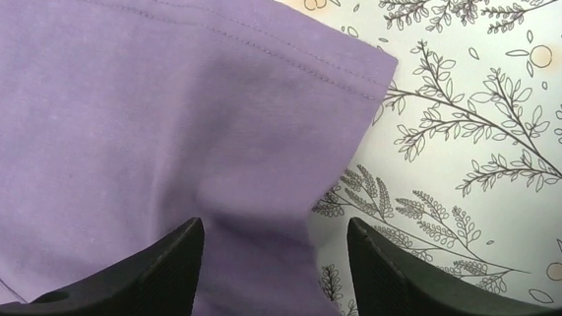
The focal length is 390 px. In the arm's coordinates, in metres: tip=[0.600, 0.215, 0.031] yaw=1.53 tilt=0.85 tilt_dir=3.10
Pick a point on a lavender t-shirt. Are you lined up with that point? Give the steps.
Lavender t-shirt: at (145, 95)
Going straight down, the gripper lands at: (274, 224)
Offset right in the picture ≈ -0.051 m
Offset up in the picture ≈ 0.051 m
Picture right, in the arm's axes = (cos(yaw), sin(yaw)) = (cos(1.53), sin(1.53)) = (0.041, 0.999)
Picture up, in the arm's axes = (-sin(yaw), cos(yaw)) = (-0.999, 0.041)
Move = offset right × picture right + offset up × picture up = -0.051 × (0.041, 0.999) + 0.051 × (-0.999, 0.041) = (-0.053, -0.049) m
Target = tip + move = (0.600, 0.215) + (-0.053, -0.049) = (0.547, 0.166) m
Length of the move = √((-0.053)² + (-0.049)²) = 0.072 m
Lined up (within 0.02 m)? 0.072 ≥ 0.02, so no
